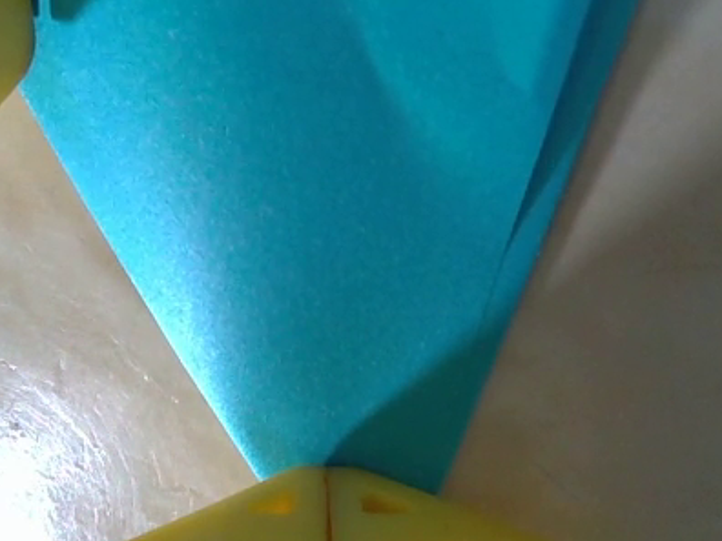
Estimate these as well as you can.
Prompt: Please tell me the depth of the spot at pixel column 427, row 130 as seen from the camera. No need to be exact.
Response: about 0.07 m

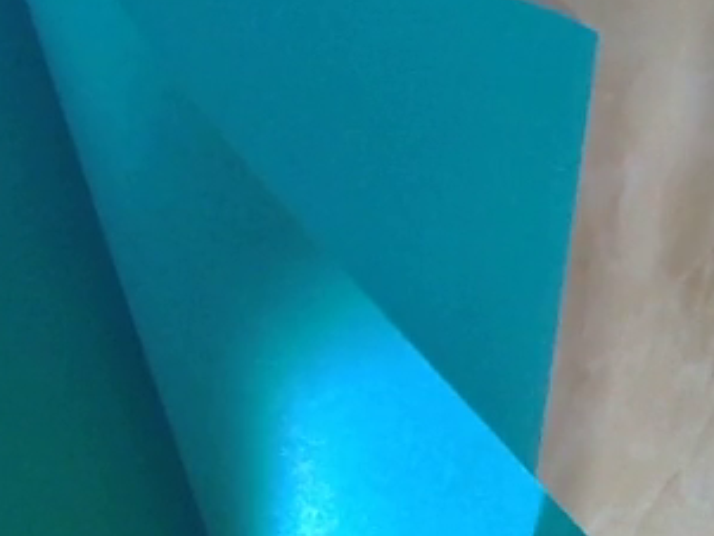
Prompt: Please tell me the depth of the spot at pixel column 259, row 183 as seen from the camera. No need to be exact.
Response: about 0.08 m

